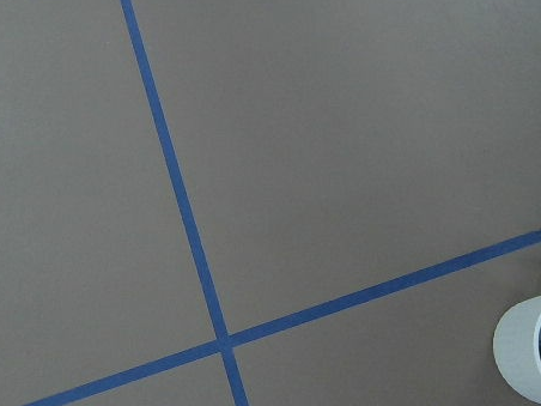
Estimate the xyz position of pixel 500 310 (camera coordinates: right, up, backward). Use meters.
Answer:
(0.183, -0.085, -0.451)

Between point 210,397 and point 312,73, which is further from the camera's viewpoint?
point 312,73

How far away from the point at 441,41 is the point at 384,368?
0.289 meters

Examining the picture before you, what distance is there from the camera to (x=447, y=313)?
45.2 centimetres

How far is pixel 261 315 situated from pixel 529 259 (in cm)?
22.1

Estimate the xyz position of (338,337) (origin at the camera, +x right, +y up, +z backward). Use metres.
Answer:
(0.054, -0.107, -0.453)

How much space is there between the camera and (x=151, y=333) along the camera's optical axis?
0.464m

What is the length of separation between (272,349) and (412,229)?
0.151 m

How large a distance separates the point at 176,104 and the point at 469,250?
0.935ft

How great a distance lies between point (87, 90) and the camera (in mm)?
520

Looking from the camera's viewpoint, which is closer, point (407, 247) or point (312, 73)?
point (407, 247)

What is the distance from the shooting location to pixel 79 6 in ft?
1.777

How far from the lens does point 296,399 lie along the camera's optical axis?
44.5 centimetres

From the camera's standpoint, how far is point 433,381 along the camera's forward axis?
1.449ft

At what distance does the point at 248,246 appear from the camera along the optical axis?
475 mm

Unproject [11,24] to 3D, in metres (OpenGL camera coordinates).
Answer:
(-0.260, 0.179, -0.543)

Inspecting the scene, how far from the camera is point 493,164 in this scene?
0.475m

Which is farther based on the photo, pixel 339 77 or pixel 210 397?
pixel 339 77

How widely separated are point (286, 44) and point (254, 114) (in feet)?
0.245

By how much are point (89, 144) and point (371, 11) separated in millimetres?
290

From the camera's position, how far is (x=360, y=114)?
494 mm
